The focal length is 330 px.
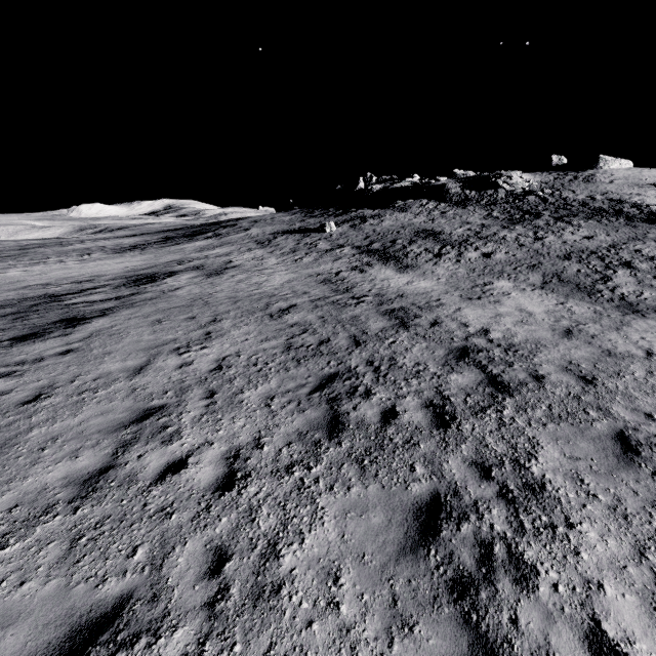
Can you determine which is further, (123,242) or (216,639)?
(123,242)

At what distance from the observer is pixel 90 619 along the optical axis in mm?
3469

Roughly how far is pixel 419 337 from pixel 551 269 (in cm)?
1263

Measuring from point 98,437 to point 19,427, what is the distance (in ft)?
6.10

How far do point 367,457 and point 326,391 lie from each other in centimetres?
229

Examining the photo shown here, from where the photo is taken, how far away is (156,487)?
516 cm

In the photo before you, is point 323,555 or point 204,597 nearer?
point 204,597

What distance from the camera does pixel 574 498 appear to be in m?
4.84

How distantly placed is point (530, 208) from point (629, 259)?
2008 cm

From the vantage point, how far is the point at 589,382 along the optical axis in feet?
25.4

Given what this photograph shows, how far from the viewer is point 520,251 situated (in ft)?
71.1

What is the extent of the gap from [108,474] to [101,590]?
6.75 feet

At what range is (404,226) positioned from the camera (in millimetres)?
34188

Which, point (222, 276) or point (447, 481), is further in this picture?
point (222, 276)

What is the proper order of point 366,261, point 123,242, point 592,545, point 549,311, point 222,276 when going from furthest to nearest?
point 123,242
point 366,261
point 222,276
point 549,311
point 592,545

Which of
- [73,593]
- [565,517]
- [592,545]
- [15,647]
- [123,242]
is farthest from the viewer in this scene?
[123,242]

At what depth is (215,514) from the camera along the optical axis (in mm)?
4695

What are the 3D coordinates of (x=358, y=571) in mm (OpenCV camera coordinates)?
(366, 2948, 3973)

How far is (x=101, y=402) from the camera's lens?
7.48 metres

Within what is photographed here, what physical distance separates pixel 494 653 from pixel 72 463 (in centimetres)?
653

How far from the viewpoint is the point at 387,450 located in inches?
231

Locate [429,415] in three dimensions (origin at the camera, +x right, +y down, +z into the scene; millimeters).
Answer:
(2098, 1802, 6746)

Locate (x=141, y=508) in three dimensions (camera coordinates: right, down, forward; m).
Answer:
(-2.71, 2.64, 4.79)
